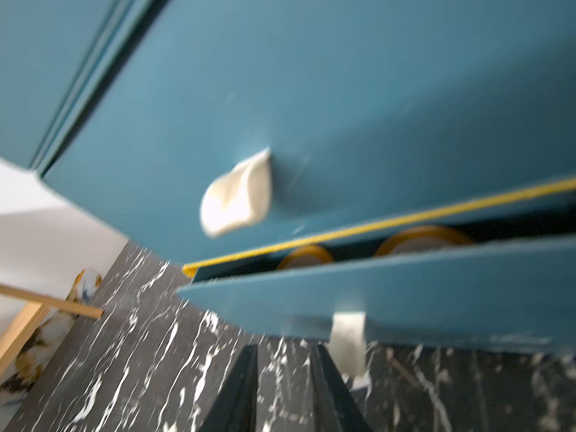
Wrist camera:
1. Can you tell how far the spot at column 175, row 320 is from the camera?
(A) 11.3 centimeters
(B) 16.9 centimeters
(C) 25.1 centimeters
(C) 25.1 centimeters
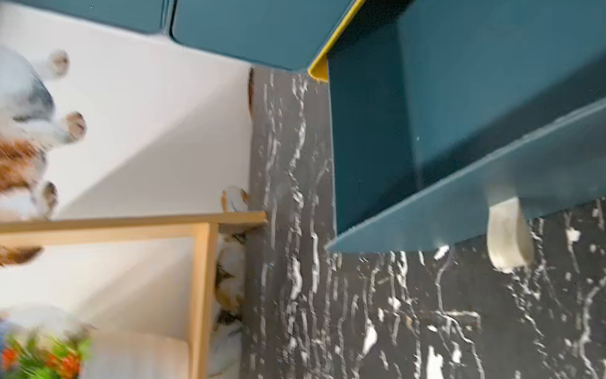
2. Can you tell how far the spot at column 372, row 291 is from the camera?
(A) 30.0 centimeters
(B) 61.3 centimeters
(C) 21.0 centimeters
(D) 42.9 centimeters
(A) 30.0 centimeters
